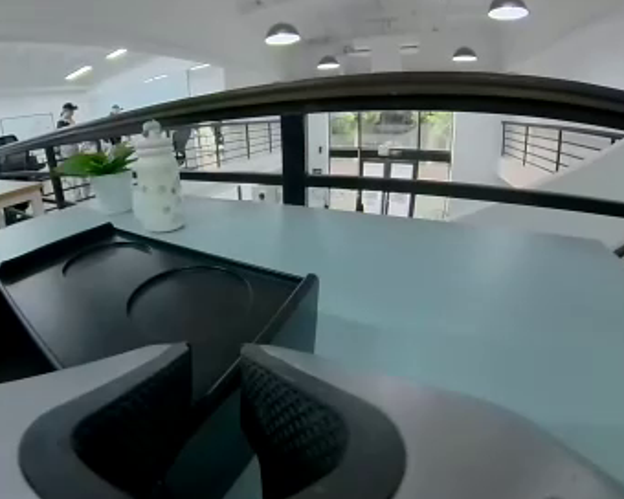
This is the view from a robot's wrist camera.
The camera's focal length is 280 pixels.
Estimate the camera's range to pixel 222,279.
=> 0.20 m
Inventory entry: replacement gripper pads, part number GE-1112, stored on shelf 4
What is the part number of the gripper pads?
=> GE-1112
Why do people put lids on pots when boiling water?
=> A lid traps heat, so the water boils faster.
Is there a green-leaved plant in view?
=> Yes, in a white pot
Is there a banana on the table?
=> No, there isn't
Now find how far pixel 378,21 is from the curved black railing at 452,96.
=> 6.55 m
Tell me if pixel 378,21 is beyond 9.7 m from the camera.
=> no
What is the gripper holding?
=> Nothing
